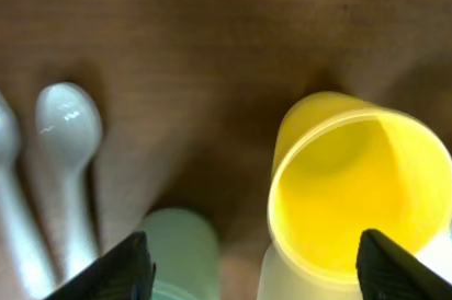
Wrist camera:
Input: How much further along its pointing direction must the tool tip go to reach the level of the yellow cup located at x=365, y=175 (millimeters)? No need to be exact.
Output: approximately 95 mm
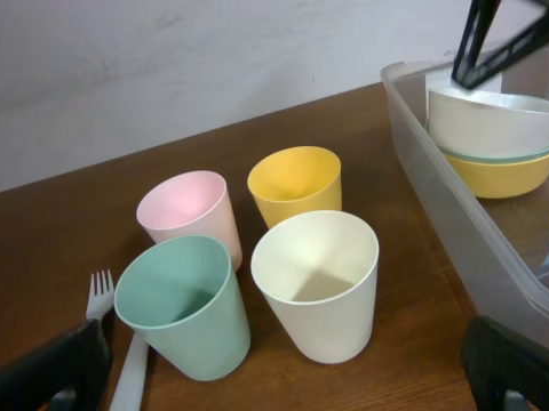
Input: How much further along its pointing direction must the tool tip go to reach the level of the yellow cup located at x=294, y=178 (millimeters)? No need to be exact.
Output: approximately 243 mm
